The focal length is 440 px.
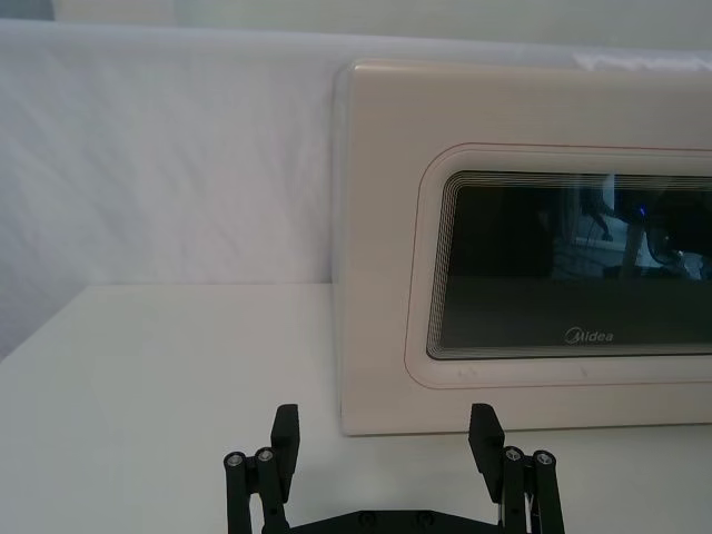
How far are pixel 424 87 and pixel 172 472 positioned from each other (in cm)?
29.0

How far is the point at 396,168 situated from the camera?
0.768 feet

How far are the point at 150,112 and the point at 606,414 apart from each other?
51.2 centimetres

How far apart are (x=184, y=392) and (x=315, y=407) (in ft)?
0.37

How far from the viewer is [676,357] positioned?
30.4 cm

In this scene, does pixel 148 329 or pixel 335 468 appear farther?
pixel 148 329

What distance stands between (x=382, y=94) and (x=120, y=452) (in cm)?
29.6

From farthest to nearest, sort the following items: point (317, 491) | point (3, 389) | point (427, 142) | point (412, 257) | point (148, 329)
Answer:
point (148, 329) > point (3, 389) > point (317, 491) > point (412, 257) > point (427, 142)

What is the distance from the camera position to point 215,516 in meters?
0.27

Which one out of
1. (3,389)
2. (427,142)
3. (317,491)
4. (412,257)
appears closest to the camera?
(427,142)

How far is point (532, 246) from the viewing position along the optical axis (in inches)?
10.43

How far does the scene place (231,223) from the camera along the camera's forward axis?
0.53 metres

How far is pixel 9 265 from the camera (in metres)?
0.52

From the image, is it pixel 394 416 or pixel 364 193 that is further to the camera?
pixel 394 416

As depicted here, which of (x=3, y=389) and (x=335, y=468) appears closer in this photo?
(x=335, y=468)

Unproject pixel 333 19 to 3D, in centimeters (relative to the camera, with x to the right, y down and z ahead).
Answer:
(-3.4, -31.2, 55.0)

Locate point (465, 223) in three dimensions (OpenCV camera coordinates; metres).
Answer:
(0.060, -0.025, 0.253)

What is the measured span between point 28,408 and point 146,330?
12.5cm

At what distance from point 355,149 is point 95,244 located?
42.9cm

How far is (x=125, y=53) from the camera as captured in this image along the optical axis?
44.8cm

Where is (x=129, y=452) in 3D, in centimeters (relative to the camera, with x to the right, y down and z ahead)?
(-16.3, 13.1, 30.9)

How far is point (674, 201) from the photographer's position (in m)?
0.26

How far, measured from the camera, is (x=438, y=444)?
319 millimetres
